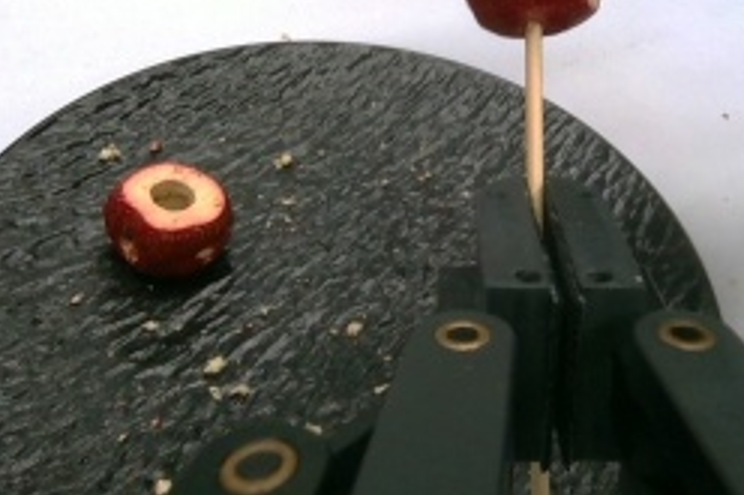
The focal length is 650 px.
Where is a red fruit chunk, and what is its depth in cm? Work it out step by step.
Location: (166, 208)
Edges: (115, 246), (222, 193)
Apparent size = sqrt((222 - 115)^2 + (246 - 193)^2) = 119 px
Physical size: about 2.9 cm
Depth = focal length * physical size / apparent size = 650 * 2.9 / 119 = 15.8 cm
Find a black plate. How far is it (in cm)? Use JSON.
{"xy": [55, 403], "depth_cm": 14.1}
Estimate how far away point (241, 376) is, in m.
0.16
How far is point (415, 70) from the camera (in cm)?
25.1
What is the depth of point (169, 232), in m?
0.16
